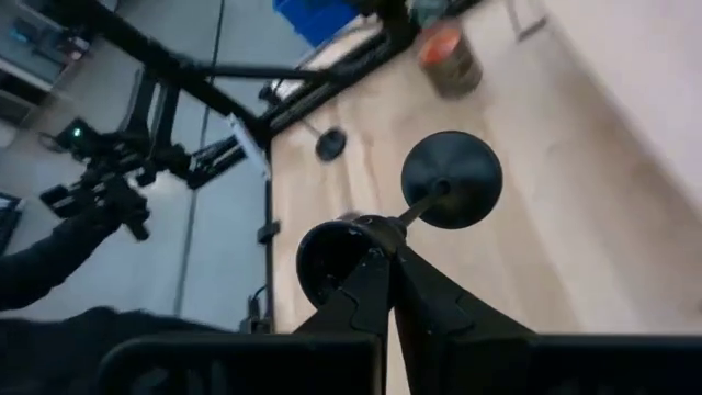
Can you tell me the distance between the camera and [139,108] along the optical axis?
0.76m

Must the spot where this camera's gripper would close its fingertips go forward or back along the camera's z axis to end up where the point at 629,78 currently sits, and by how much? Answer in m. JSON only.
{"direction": "forward", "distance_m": 0.159}

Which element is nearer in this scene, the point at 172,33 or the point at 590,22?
the point at 590,22

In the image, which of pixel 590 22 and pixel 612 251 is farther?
pixel 612 251

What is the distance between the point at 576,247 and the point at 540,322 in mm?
89

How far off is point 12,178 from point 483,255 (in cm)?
602.3

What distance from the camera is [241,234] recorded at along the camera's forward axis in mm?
2249

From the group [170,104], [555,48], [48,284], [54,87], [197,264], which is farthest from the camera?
[54,87]

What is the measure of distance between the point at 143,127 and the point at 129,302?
2537mm

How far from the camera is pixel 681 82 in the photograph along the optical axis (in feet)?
0.81

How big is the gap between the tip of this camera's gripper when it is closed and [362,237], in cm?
1.0

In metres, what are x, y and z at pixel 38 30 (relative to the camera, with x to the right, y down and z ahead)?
(-4.030, -2.155, 4.473)

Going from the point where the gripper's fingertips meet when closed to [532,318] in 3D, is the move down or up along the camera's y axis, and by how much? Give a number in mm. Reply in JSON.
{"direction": "down", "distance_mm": 110}

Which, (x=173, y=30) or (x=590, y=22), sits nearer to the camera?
(x=590, y=22)

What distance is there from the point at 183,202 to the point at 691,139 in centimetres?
309.0

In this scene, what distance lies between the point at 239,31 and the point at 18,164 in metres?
3.67

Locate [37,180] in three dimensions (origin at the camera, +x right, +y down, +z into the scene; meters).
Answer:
(-3.699, -0.212, 4.082)

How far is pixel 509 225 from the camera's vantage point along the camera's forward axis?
1.393 ft

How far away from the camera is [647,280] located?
330 mm

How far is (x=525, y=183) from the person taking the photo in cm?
43.1

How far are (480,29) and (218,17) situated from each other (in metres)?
3.92

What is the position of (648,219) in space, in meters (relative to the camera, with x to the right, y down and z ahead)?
(0.294, 0.021, 0.347)

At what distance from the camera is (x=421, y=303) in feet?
0.22

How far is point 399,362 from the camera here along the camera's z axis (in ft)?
1.44

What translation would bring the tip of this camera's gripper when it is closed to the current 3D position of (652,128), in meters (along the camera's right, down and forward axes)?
(0.201, -0.068, 0.138)

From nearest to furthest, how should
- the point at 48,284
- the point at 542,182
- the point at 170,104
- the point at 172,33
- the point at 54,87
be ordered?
1. the point at 542,182
2. the point at 48,284
3. the point at 170,104
4. the point at 172,33
5. the point at 54,87

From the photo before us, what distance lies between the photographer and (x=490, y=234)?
43.4cm
